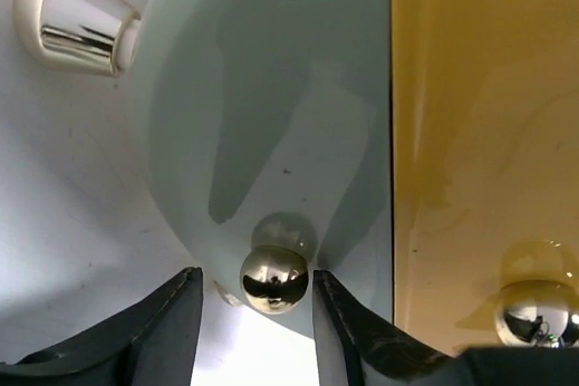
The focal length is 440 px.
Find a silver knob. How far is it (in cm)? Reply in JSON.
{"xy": [273, 272], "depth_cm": 13.0}
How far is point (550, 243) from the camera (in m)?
0.104
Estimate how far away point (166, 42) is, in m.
0.090
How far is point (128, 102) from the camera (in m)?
0.108
